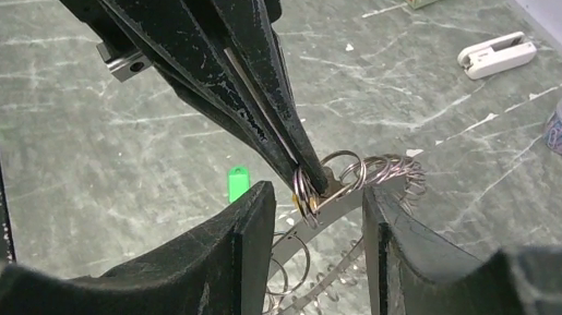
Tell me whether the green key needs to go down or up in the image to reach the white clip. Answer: Up
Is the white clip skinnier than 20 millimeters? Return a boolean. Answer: False
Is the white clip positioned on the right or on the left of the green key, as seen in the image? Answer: Right
